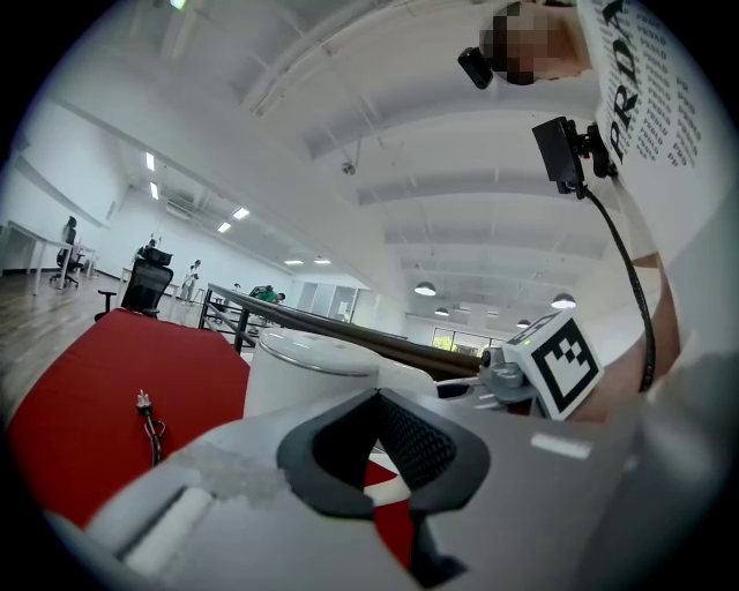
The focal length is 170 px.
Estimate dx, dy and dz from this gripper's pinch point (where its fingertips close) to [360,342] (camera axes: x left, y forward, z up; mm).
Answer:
(38, 351, -59)

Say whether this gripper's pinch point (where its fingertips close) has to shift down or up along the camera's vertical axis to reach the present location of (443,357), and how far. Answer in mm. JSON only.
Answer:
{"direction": "down", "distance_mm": 75}

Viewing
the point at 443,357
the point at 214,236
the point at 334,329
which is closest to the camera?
the point at 443,357

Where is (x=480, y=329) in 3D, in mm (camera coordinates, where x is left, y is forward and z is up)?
(-3558, 5125, -946)

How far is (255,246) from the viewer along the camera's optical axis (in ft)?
15.381

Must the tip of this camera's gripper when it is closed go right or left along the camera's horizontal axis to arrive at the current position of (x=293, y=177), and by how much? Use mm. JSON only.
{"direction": "left", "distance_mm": 1211}

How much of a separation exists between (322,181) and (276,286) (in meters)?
3.947

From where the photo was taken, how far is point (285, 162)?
204.4 centimetres

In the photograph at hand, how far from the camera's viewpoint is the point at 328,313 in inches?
201.19

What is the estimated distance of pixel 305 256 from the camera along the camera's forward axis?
516.4cm

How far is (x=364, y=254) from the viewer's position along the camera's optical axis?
158.43 inches

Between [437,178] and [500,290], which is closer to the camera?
[437,178]

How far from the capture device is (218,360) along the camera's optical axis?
497mm

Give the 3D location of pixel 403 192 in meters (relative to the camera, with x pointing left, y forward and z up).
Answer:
(-0.591, 2.921, 2.028)

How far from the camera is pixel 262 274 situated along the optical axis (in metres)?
5.200

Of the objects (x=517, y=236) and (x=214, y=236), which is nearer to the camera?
(x=517, y=236)

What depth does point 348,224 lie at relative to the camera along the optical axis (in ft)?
11.308

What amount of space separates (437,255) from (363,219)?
227.5cm

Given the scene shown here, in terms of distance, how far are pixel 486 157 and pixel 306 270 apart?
528.8cm

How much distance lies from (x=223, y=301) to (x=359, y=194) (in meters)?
4.043

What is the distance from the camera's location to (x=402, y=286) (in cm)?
607.7

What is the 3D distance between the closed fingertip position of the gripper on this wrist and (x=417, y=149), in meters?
3.076

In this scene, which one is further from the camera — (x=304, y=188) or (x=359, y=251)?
(x=359, y=251)

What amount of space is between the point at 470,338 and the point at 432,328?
1.359 meters

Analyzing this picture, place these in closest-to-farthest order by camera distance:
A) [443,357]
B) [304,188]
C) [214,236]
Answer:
[443,357] → [304,188] → [214,236]

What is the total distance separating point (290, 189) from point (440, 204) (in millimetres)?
2680

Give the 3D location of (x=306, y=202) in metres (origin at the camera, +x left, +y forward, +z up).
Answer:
(1.071, 2.547, 1.615)
